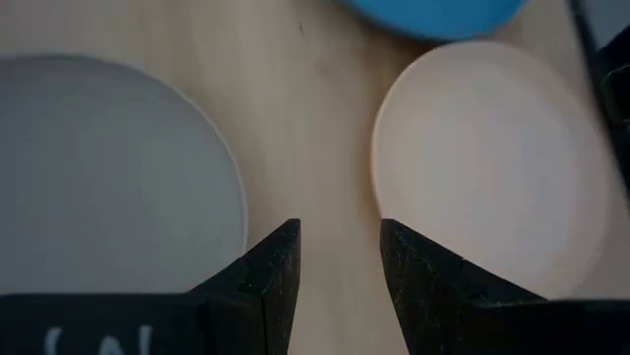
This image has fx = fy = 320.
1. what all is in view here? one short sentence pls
A grey round plate, a pale pinkish round plate and part of a blue round item on a wooden surface, plus the black gripper fingers and a dark object at the right edge.
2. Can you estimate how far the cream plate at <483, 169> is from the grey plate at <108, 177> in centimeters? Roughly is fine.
approximately 25 centimetres
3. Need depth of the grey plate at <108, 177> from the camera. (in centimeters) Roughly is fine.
approximately 18 centimetres
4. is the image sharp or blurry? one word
Blurry
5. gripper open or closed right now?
The gripper is open, with a gap between the two black fingers.
